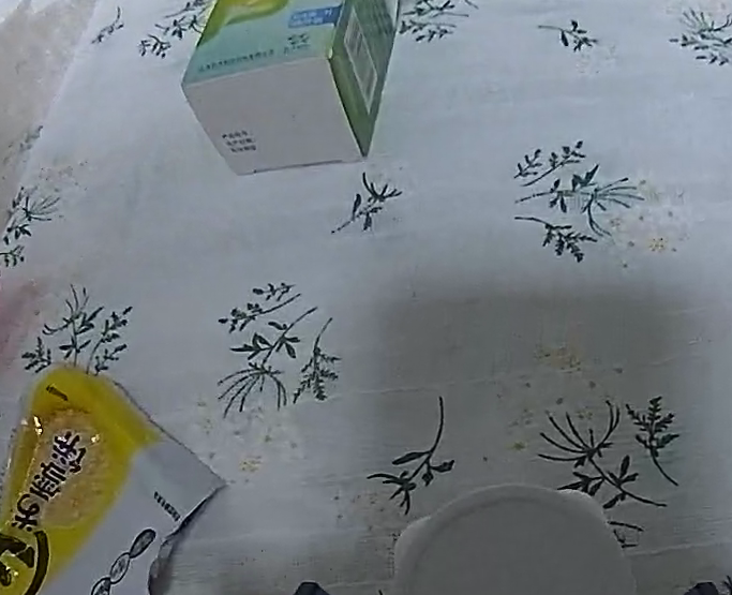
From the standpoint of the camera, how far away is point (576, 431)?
160mm

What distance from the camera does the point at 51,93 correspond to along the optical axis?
0.29m

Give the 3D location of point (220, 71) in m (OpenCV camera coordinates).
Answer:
(-0.046, -0.069, 0.190)

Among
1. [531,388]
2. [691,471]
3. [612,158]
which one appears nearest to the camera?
[691,471]

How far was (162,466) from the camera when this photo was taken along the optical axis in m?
0.17

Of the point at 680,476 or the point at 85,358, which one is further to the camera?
the point at 85,358

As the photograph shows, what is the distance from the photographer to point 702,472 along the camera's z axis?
0.483ft

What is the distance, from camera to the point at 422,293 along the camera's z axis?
19.0 centimetres

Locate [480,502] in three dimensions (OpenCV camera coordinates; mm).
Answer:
(17, 31, 95)

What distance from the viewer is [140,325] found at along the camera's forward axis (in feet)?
0.68

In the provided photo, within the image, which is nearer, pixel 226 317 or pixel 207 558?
pixel 207 558

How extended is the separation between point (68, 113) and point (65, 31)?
0.08 meters

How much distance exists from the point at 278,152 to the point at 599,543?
0.17m

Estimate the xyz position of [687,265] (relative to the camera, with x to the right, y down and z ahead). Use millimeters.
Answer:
(92, -12, 177)

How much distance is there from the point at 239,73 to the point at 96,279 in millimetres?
88

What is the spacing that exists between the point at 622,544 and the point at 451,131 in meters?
0.14

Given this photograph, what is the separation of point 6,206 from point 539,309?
0.23 metres

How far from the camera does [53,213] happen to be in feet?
0.81

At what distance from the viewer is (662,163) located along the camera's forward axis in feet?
0.64

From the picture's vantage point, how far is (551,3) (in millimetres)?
247

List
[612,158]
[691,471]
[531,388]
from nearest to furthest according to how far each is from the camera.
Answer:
[691,471] → [531,388] → [612,158]

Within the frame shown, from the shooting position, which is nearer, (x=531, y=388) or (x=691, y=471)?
(x=691, y=471)

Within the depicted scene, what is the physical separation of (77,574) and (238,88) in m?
0.15
